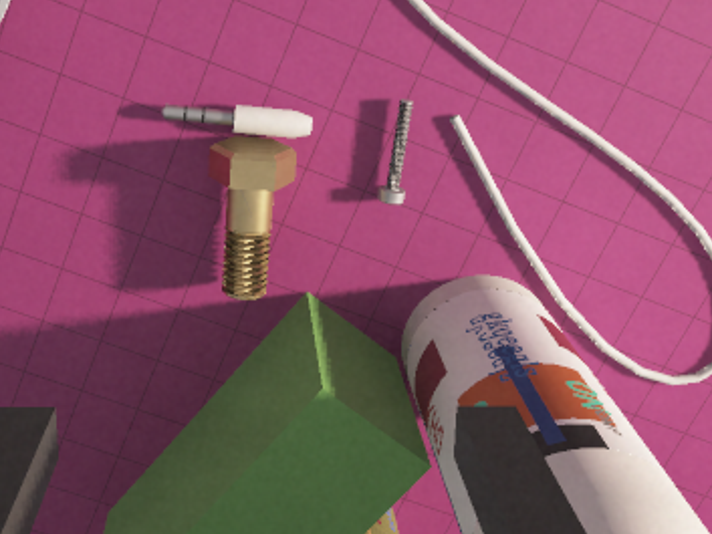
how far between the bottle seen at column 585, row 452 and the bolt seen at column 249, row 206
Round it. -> My estimate is 16 cm.
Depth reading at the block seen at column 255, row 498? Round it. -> About 34 cm.
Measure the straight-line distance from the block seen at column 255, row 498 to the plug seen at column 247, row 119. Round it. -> Roughly 15 cm.
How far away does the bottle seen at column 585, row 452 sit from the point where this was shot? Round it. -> Roughly 29 cm from the viewpoint.
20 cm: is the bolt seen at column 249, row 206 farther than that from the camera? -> yes
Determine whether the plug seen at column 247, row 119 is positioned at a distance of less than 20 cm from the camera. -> no
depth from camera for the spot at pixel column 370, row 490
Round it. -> Somewhere near 35 cm.
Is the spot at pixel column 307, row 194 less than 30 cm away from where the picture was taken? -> no
